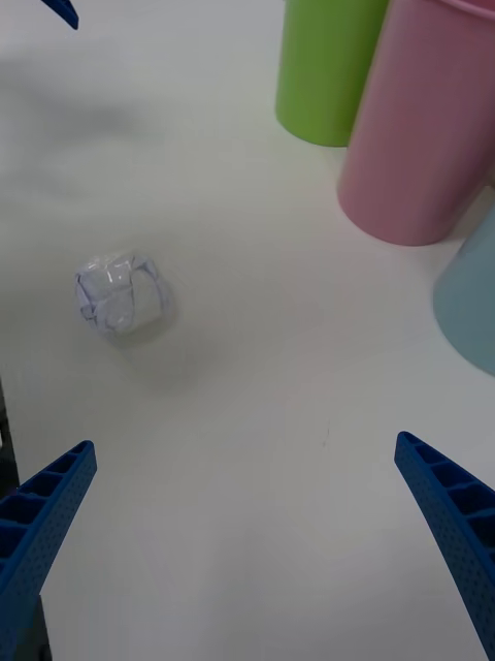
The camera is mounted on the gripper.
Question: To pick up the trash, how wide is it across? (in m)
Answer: About 0.073 m.

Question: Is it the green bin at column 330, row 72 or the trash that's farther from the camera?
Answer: The green bin.

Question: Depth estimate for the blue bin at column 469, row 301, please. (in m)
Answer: About 0.362 m.

